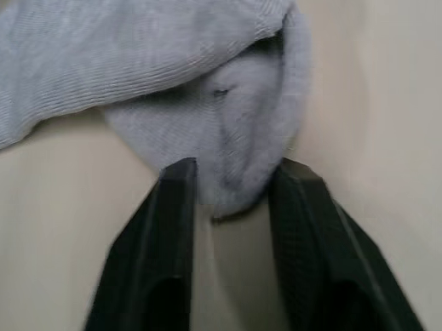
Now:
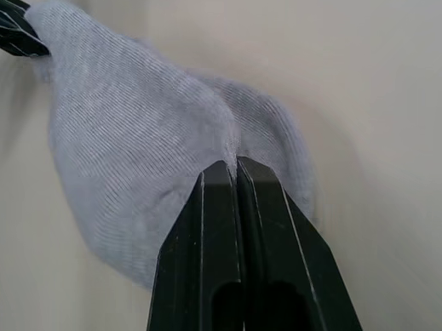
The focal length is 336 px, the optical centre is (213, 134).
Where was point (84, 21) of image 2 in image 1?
out of view
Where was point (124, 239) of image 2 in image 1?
moved
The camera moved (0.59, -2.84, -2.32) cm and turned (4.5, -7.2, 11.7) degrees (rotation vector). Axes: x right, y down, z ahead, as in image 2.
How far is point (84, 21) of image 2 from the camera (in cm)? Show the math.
Same point in image 1: out of view, so can't triangulate
Estimated depth ≈ 15.4 cm
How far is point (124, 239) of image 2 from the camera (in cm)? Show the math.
Same point in image 1: it moved, so can't triangulate
Estimated depth ≈ 12.0 cm
